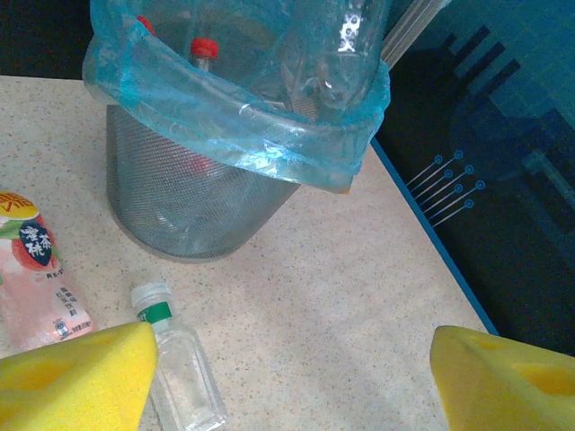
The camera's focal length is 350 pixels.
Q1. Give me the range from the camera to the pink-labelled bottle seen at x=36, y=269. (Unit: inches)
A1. 12.7

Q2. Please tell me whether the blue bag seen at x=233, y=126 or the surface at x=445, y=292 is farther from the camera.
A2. surface at x=445, y=292

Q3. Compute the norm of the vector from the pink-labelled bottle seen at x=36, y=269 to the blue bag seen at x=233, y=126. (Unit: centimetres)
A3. 24.9

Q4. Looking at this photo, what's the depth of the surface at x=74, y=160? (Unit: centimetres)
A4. 45.6

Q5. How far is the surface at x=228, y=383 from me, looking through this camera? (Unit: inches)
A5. 15.8

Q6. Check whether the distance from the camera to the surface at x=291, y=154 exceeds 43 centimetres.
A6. No

